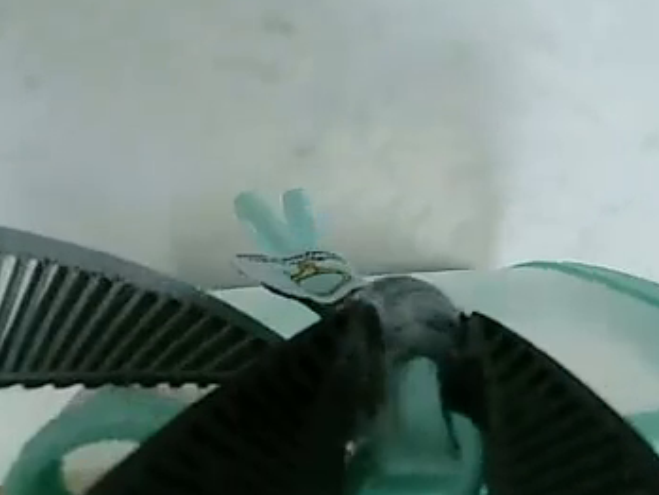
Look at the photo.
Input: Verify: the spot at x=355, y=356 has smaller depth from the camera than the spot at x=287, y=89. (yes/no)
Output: Yes
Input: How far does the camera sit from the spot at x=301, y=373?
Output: 11.9 cm
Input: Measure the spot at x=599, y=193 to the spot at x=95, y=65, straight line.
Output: 18.6 cm
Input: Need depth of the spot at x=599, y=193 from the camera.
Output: 30.9 cm
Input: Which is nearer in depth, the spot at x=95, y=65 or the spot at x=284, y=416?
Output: The spot at x=284, y=416
